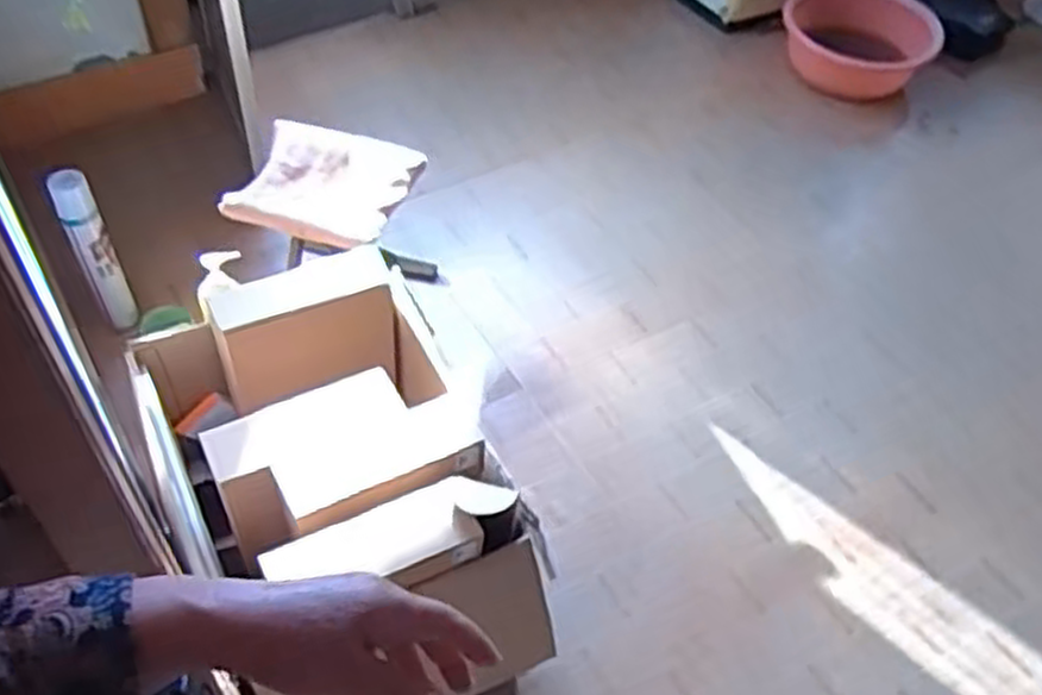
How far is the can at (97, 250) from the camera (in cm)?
160.9
